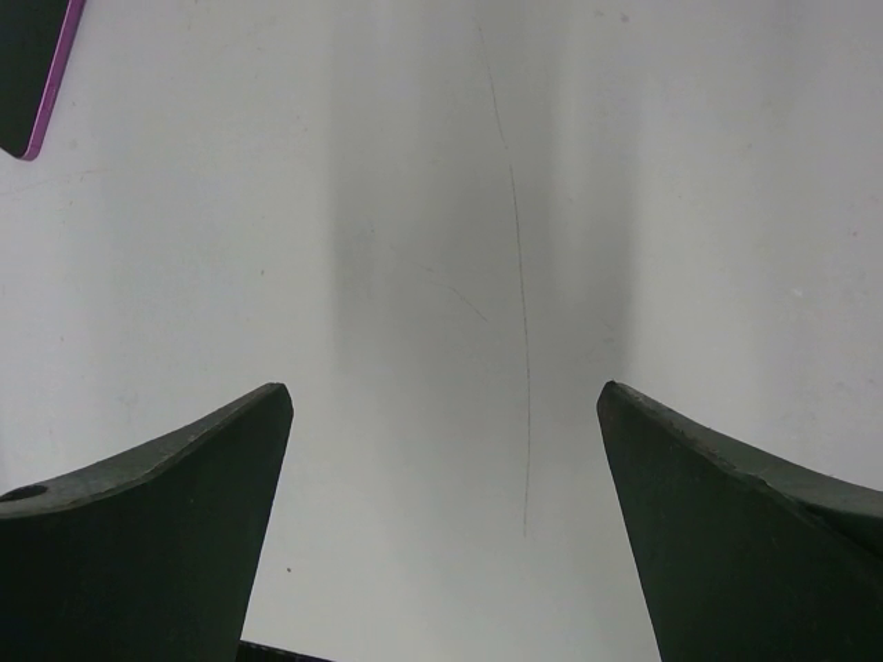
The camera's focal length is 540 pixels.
Would shoving the purple-edged phone seen at (37,28) rightward bring it closer to the middle of the picture?
Yes

Swiping the purple-edged phone seen at (37,28) toward the gripper: left or right, from the camera's view?
Right

